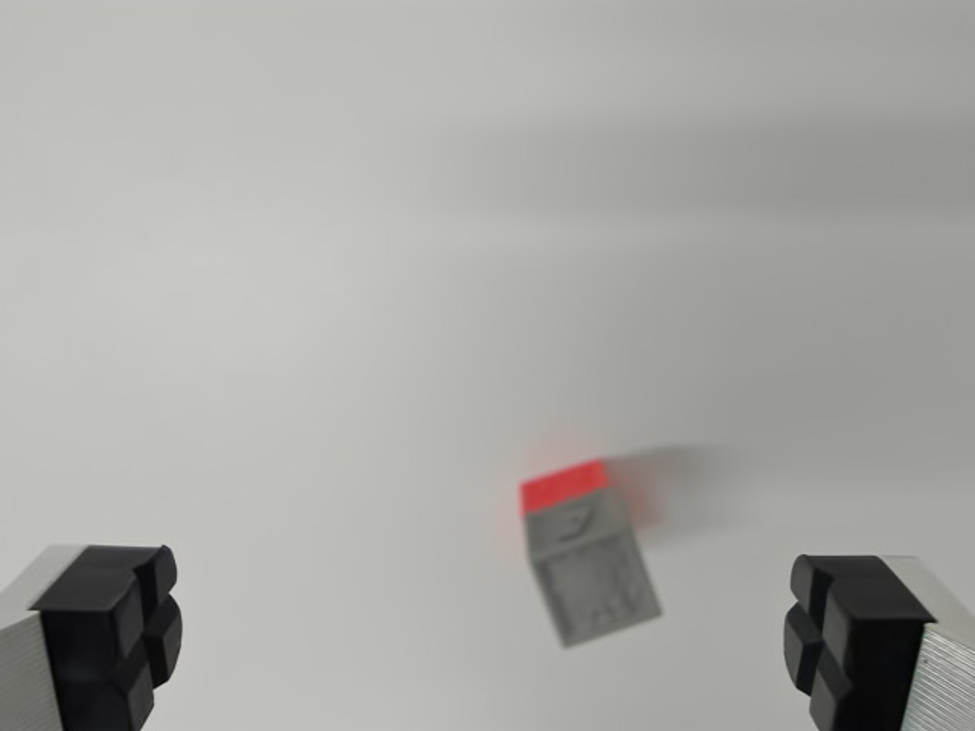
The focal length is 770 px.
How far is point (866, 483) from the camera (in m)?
0.487
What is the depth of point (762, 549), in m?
0.497
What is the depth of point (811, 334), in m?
0.467
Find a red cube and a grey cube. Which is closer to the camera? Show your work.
Red cube: pixel (567, 491), depth ~ 45.6 cm
Grey cube: pixel (597, 580), depth ~ 38.8 cm
Comparison: 38.8 < 45.6
Closer: grey cube
